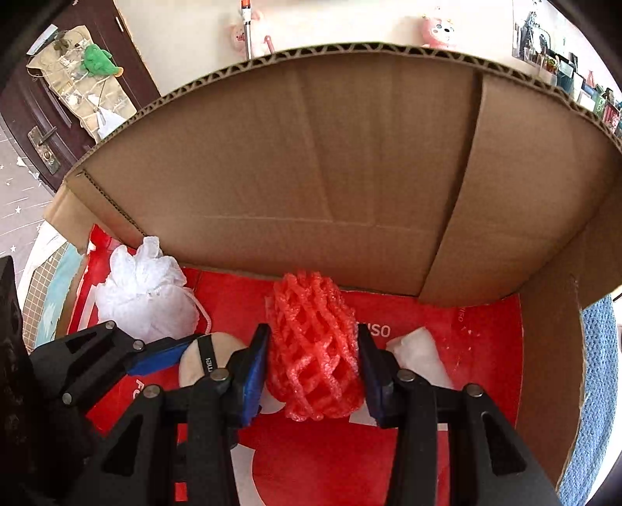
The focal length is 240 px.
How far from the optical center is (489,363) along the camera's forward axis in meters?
0.11

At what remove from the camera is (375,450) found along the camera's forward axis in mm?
109

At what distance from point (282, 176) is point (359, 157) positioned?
0.097 ft

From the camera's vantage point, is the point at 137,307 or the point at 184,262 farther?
the point at 184,262

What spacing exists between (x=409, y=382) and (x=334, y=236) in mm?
70

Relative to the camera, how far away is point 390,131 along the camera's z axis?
0.06 m

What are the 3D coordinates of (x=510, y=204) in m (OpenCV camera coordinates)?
(0.069, -0.023, 0.059)

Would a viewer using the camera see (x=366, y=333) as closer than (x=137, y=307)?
Yes

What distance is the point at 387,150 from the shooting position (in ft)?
0.20

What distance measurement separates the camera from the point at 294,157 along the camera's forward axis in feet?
0.24

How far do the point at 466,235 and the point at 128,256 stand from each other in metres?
0.20

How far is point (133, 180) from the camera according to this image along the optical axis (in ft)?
0.32

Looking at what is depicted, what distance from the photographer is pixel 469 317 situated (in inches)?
5.15

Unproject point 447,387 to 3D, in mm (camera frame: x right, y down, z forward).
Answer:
(77, 66, 107)

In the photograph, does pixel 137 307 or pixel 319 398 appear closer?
pixel 319 398

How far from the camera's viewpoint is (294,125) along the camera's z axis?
62 millimetres

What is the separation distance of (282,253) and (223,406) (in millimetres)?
89

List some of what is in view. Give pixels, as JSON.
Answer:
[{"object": "red foam net sleeve", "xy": [315, 346]}]
